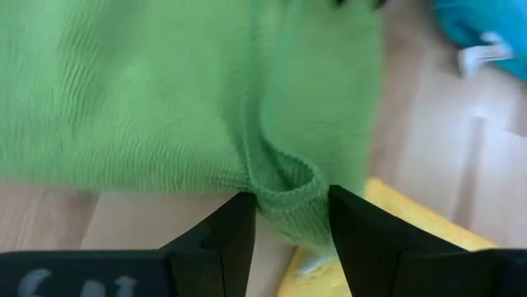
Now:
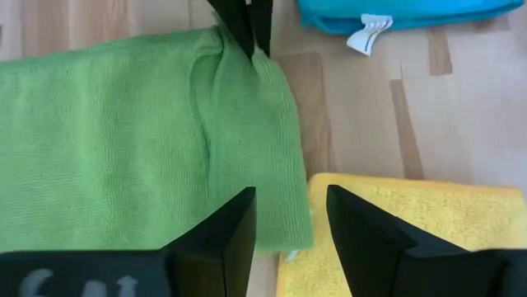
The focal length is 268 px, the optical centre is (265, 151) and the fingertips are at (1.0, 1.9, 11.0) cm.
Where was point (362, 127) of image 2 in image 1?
[434, 152]
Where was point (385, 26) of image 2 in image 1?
[500, 60]
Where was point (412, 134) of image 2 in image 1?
[472, 188]
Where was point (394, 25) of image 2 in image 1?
[504, 63]
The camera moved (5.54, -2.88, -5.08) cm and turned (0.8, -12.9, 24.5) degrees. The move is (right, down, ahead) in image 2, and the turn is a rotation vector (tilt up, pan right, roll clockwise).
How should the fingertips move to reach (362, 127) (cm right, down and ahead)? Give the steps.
Same point in image 1: (434, 152)
Lens distortion: small
Corrected for the turn = (434, 152) rotated by (-0.8, 12.9, -24.5) degrees = (514, 58)
Shift in x = 514 − 362 = 152 px
Pixels from centre = 514 − 265 = 249 px
Depth = (focal length × move right − pixels from centre × move ahead) / shift = (268 × 5.54 − 249 × (-5.08)) / 152 = (1484.72 − (-1264.92)) / 152 = 2749.64 / 152 = 18.1 cm
Right of the camera = (x − centre x) × depth / focal length = (362 − 265) × 18.1 / 268 = 6.6 cm
Down from the camera = (y − centre y) × depth / focal length = (127 − 151) × 18.1 / 268 = -1.6 cm
Offset = (right, down, depth) − fingertips = (6.6, -1.6, 18.1) − (1.0, 1.9, 11.0) = (5.6, -3.5, 7.1) cm
Between the fingers? no
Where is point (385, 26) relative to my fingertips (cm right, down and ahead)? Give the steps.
Same point in image 1: (500, 60)
Lens distortion: small
Corrected for the turn = (500, 60) rotated by (-0.8, 12.9, -24.5) degrees = (549, -83)
Shift in x = 549 − 385 = 164 px
Pixels from centre = 549 − 265 = 284 px
Depth = (focal length × move right − pixels from centre × move ahead) / shift = (268 × 5.54 − 284 × (-5.08)) / 164 = (1484.72 − (-1442.72)) / 164 = 2927.44 / 164 = 17.9 cm
Right of the camera ≈ 8.1 cm
Down from the camera ≈ -8.4 cm
Offset = (right, down, depth) − fingertips = (8.1, -8.4, 17.9) − (1.0, 1.9, 11.0) = (7.1, -10.3, 6.9) cm
Between the fingers? no
